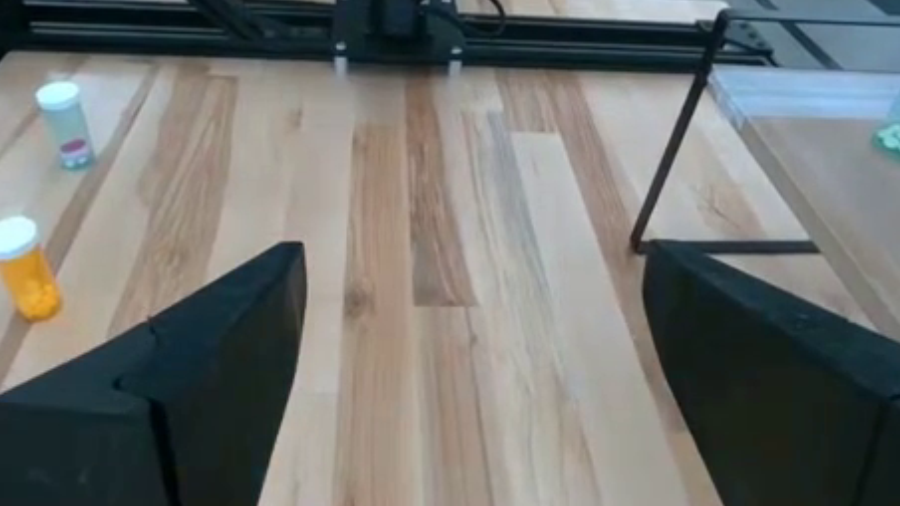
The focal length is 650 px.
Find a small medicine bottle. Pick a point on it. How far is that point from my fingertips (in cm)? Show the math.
Where the fingertips would meet: at (482, 269), depth: about 10.9 cm
Small medicine bottle: at (8, 238), depth: about 34.0 cm
Forward = object depth - fingertip depth = 34.0 - 10.9 = 23.1 cm
Right of the fingertips: about -22.8 cm
Down from the fingertips: about 2.3 cm
Distance = sqrt(forward^2 + right^2 + down^2) = sqrt(23.1^2 + (-22.8)^2 + 2.3^2) = 32.5 cm
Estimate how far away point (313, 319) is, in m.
0.388
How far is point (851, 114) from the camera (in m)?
0.331
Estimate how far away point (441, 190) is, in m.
0.487
